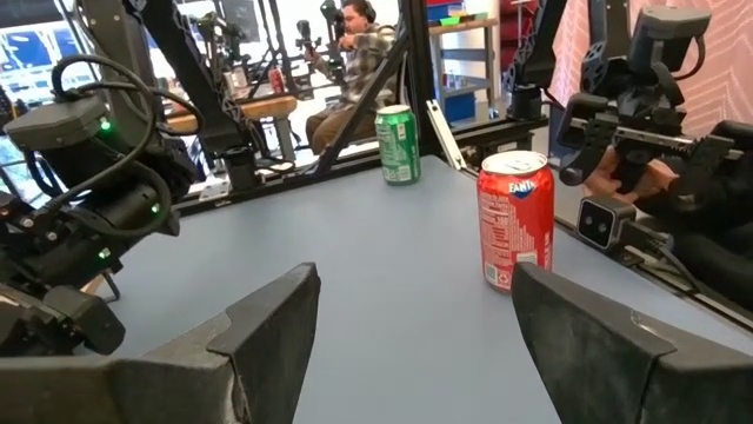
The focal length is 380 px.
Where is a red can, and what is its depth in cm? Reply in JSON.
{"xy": [515, 178], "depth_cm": 31.7}
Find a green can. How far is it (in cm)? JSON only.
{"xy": [395, 119], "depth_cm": 60.0}
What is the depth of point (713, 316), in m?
0.315
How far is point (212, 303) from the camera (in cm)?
42.6
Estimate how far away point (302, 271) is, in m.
0.099
